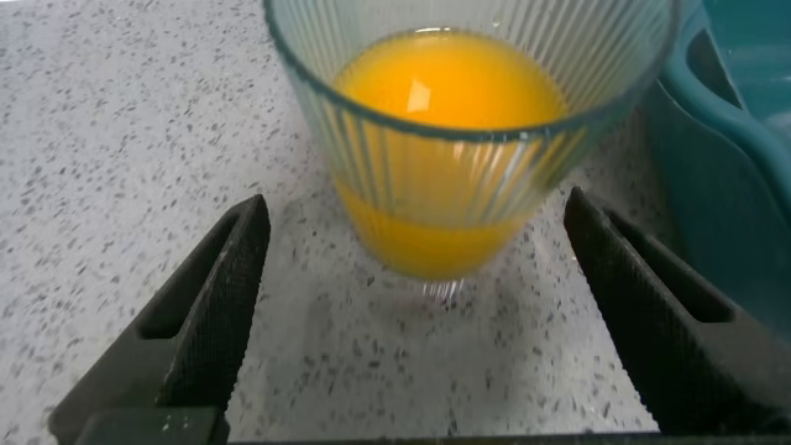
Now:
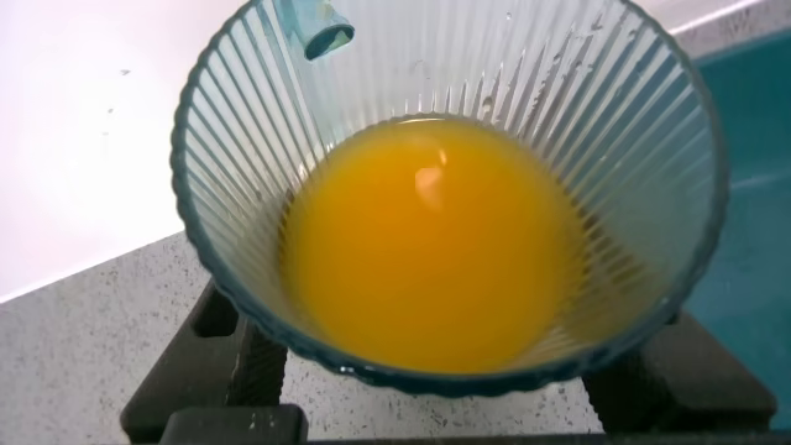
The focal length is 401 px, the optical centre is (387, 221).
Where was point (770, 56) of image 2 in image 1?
out of view
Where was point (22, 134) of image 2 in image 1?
out of view
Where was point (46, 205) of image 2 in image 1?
out of view
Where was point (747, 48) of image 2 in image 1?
out of view
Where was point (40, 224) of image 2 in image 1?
out of view
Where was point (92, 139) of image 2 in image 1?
out of view
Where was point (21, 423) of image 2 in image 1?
out of view
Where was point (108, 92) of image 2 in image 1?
out of view
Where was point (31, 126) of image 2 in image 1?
out of view
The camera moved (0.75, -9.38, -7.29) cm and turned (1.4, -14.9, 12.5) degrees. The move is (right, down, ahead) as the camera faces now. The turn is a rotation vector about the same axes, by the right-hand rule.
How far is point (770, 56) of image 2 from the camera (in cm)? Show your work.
In image 1: out of view, so can't triangulate
Depth ≈ 17.7 cm
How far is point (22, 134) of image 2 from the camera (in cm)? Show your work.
In image 1: out of view, so can't triangulate
Depth ≈ 26.8 cm
